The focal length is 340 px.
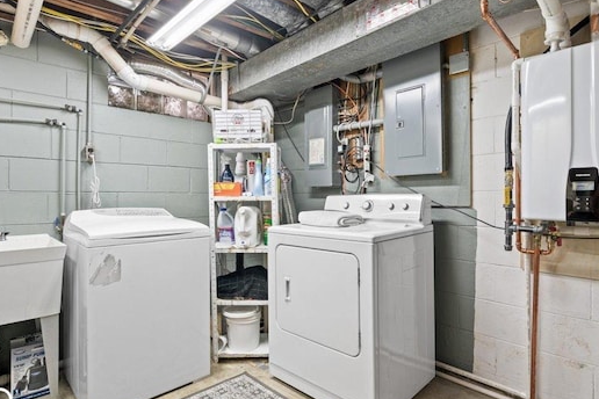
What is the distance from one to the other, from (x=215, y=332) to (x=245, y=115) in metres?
1.67

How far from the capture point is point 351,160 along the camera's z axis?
9.06 feet

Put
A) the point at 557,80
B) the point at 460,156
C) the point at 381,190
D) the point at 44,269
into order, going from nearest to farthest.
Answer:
the point at 557,80
the point at 44,269
the point at 460,156
the point at 381,190

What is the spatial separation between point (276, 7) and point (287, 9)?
0.26ft

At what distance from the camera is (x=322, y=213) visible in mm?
2094

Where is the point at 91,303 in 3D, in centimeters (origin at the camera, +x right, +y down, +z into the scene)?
(-109, 54, 179)

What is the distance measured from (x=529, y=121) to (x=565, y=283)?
0.90 metres

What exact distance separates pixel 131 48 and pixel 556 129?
2.83 metres

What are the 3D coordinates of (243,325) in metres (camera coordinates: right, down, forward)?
(-0.42, 0.94, 2.55)

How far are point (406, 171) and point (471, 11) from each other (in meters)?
1.00

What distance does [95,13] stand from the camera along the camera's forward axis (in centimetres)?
221

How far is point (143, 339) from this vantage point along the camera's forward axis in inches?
77.5

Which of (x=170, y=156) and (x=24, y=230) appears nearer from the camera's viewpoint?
(x=24, y=230)

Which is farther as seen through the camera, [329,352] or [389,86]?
[389,86]

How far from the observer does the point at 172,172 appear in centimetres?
296

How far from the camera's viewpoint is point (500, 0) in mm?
1566

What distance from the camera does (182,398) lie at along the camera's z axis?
2032 mm

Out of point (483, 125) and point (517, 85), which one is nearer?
point (517, 85)

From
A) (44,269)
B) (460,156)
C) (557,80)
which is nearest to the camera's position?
(557,80)

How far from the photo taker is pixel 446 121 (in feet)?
7.21

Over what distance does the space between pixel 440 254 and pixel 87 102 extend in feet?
9.07

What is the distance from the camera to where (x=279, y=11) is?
208cm

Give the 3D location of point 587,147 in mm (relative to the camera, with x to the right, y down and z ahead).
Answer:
(1189, -214, 1385)
